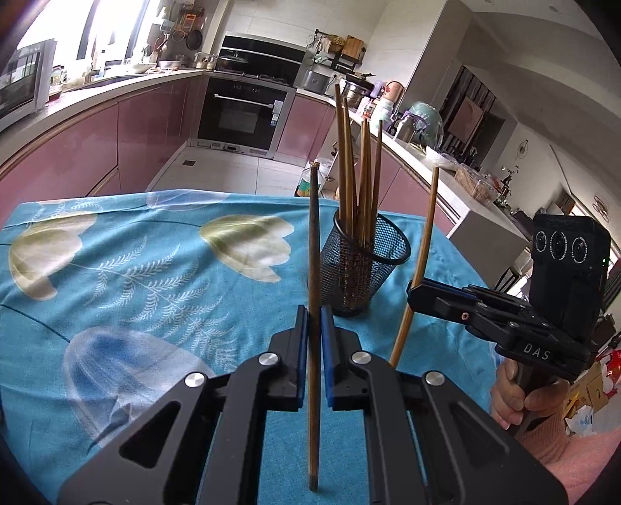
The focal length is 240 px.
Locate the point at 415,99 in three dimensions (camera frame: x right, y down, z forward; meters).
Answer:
(0.767, -1.136, 1.407)

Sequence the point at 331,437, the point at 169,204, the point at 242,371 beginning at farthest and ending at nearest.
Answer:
the point at 169,204 → the point at 331,437 → the point at 242,371

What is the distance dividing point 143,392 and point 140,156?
4.456 ft

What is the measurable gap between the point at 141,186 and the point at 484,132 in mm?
4694

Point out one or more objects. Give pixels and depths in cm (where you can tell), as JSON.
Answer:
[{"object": "dark brown wooden chopstick", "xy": [313, 249]}, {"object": "holder", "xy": [363, 268], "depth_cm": 22.2}]

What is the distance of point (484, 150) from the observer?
322.2cm

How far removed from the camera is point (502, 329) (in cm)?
9.5

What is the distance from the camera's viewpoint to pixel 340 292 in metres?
0.248

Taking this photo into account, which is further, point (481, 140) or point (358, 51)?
point (481, 140)

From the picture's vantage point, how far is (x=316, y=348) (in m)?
0.115

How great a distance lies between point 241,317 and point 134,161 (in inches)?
49.36

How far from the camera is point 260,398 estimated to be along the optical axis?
0.203ft

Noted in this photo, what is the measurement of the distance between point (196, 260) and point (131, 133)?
1.090m

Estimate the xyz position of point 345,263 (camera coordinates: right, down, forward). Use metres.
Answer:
(0.032, 0.011, 0.228)

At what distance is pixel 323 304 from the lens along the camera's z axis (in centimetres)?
26.8

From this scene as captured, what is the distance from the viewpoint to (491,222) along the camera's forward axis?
635 mm

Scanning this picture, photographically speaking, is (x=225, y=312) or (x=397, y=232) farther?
(x=397, y=232)

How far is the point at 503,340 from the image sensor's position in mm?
92
